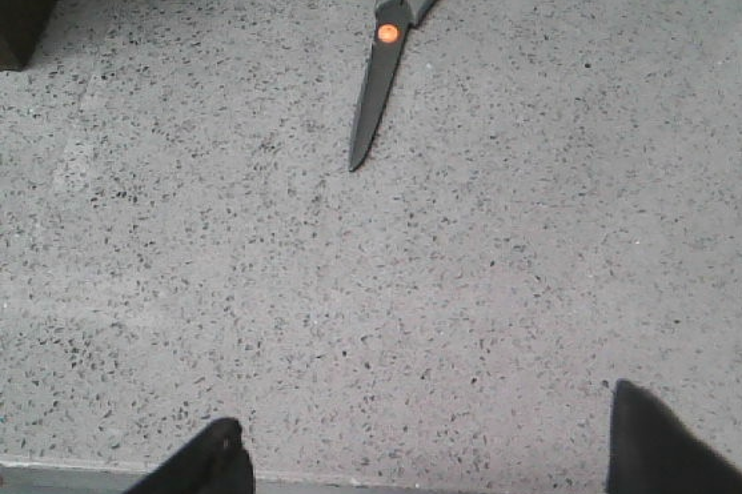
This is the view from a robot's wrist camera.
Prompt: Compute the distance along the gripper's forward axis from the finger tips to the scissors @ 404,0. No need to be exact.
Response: 266 millimetres along the approach axis.

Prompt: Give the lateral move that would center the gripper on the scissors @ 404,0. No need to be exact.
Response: 14 millimetres left, roughly.

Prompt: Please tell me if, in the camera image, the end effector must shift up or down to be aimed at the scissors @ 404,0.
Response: Go up.

